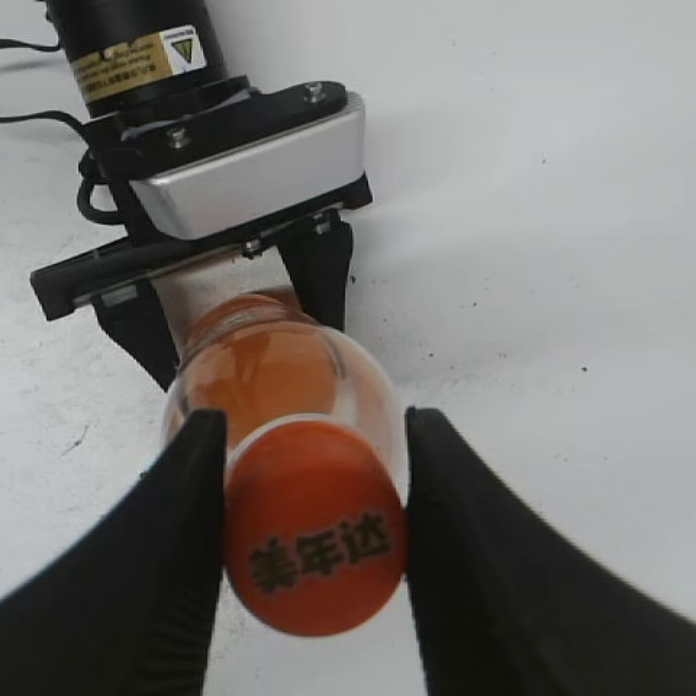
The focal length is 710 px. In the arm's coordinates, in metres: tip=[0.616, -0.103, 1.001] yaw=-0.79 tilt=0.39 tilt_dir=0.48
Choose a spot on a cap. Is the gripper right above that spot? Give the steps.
Cap: at (315, 529)
Going straight down, the gripper lands at: (318, 470)
Gap right in the picture ~ -0.002 m
Gap up in the picture ~ -0.006 m
Picture right, in the arm's axes = (cos(yaw), sin(yaw)) = (cos(-0.79), sin(-0.79)) = (0.704, -0.710)
Picture up, in the arm's axes = (-sin(yaw), cos(yaw)) = (0.710, 0.704)
Move = gap right * picture right + gap up * picture up = -0.002 * (0.704, -0.710) + (-0.006) * (0.710, 0.704) = (-0.006, -0.003) m
Target = tip + move = (0.616, -0.103) + (-0.006, -0.003) = (0.610, -0.106) m
Distance to move = sqrt((-0.006)**2 + (-0.003)**2) = 0.007 m
Lined up (within 0.02 m)? 0.007 < 0.02, so yes
